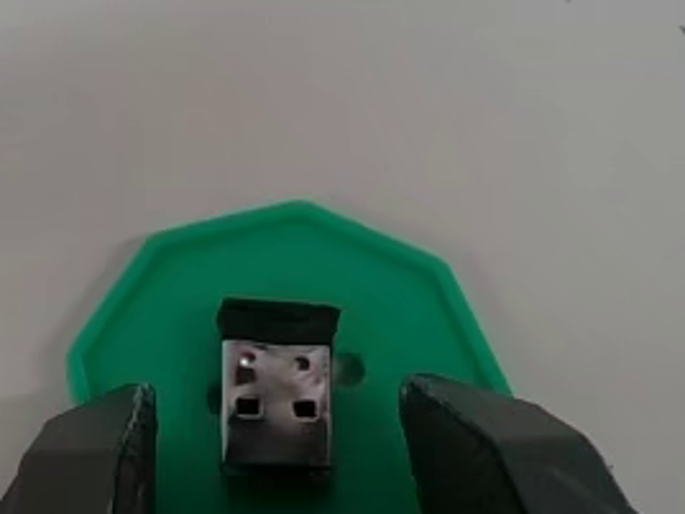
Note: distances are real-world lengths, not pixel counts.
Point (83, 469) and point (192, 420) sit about 36 mm from each other.
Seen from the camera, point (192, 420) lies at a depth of 108 mm.
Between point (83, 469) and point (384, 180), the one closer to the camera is point (83, 469).
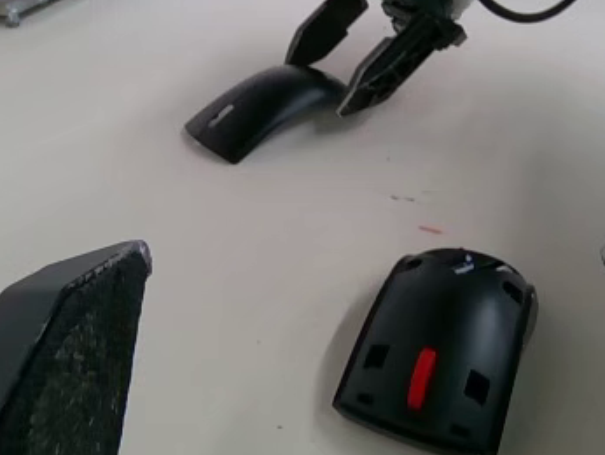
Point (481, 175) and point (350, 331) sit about 140 mm from each other.
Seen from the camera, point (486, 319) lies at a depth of 257 mm.
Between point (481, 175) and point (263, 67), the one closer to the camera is point (481, 175).
